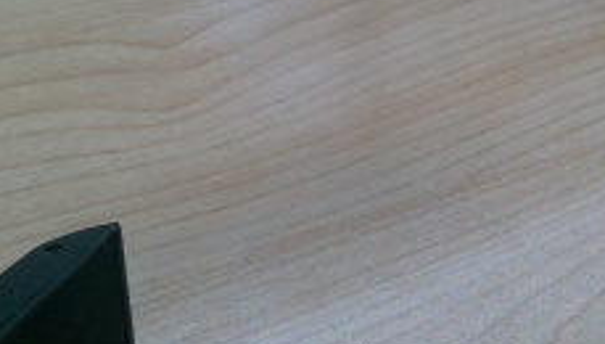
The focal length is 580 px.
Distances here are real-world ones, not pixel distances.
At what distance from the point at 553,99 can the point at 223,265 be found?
97mm

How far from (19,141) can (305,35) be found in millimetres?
81

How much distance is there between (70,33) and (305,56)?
0.070m

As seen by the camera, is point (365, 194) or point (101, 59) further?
point (101, 59)

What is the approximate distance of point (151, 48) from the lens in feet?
0.557

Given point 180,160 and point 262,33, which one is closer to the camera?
point 180,160

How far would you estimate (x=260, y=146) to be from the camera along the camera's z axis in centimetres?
14.5

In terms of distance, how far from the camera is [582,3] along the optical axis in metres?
0.174

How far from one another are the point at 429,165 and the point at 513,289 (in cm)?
3.7

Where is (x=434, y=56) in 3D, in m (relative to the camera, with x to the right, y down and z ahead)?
(0.038, -0.032, 0.162)

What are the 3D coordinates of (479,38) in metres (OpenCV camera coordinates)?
(0.052, -0.039, 0.166)

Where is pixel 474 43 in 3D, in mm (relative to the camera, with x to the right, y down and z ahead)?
(50, -37, 165)

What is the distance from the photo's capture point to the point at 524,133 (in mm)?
144

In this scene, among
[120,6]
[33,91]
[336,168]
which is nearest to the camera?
[336,168]

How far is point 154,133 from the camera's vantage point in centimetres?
15.0

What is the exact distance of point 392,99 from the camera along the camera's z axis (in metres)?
0.153

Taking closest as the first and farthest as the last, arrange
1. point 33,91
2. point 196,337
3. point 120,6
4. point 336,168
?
1. point 196,337
2. point 336,168
3. point 33,91
4. point 120,6

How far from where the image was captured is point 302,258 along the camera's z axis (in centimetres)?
12.5

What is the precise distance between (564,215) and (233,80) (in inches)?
3.62

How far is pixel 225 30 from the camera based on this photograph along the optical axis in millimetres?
173

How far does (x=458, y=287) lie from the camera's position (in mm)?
119

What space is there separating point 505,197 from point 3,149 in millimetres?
124
